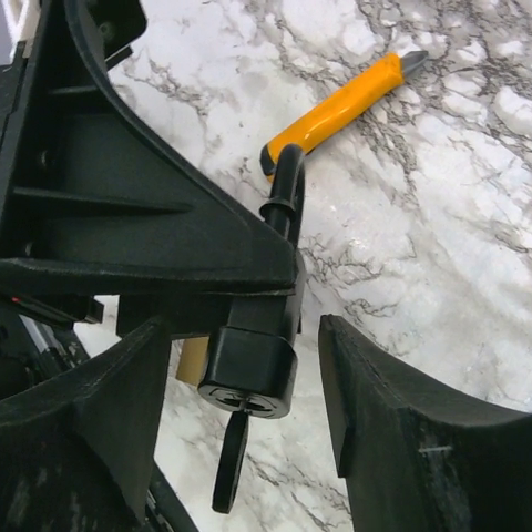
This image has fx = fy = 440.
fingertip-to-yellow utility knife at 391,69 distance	24.6 cm
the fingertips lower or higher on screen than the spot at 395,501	higher
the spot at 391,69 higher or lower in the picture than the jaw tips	higher
